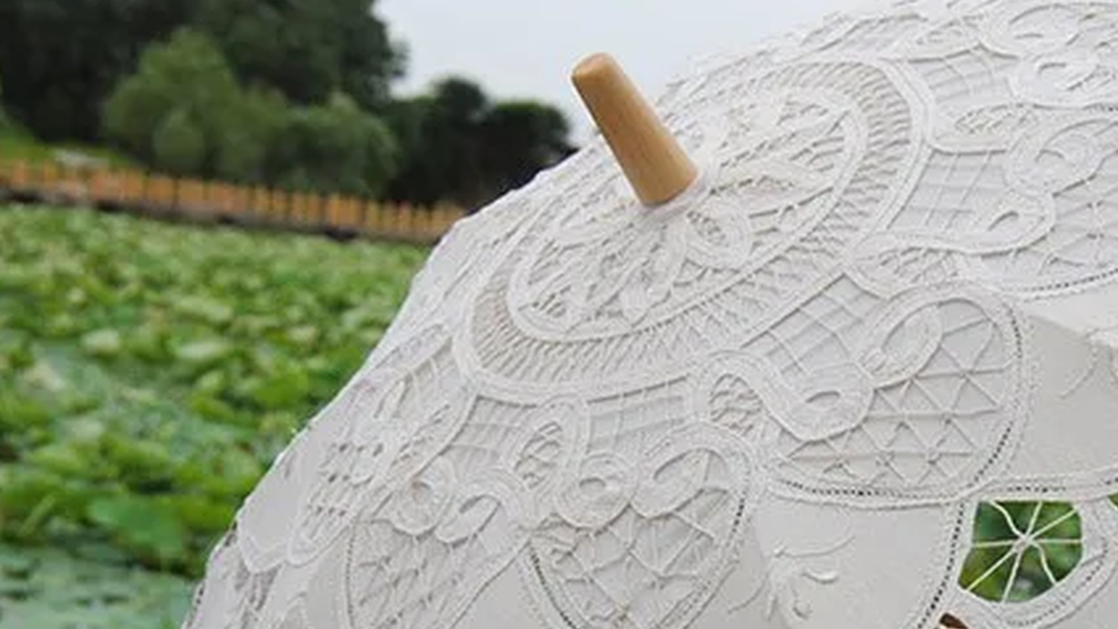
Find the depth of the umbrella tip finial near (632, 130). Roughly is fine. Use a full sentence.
From the lens, the umbrella tip finial near (632, 130) is about 5 feet away.

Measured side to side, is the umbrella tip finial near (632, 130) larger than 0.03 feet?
Yes

